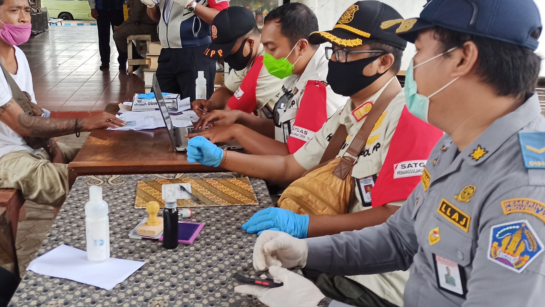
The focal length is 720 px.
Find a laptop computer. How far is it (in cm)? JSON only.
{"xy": [181, 130], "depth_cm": 229.5}
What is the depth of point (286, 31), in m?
2.289
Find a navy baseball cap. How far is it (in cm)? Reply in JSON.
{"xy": [477, 11], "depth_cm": 122.7}
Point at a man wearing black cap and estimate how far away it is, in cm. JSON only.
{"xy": [242, 66], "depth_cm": 278.6}
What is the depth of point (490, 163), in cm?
125.2
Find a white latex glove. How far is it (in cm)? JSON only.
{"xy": [287, 295], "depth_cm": 133.8}
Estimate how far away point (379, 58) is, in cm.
181.2
